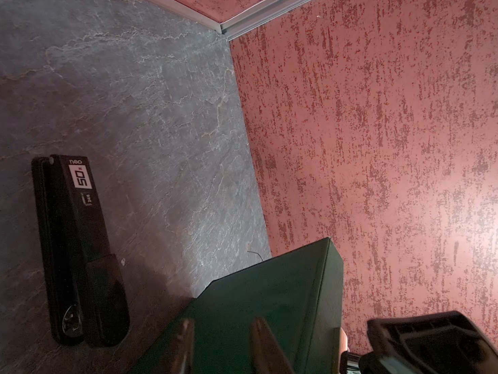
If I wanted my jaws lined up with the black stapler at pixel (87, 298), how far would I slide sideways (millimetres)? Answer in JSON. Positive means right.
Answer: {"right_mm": -101}
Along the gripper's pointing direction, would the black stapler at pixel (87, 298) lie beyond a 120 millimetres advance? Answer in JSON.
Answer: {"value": false}
